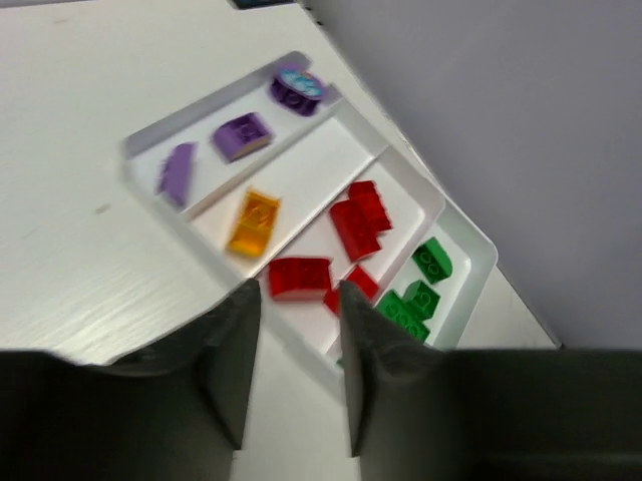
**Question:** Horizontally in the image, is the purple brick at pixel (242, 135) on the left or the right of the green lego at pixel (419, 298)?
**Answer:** Left

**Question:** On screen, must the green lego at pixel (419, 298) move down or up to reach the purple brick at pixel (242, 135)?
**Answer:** Up

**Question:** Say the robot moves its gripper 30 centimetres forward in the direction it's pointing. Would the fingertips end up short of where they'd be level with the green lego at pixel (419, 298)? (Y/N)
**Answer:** N

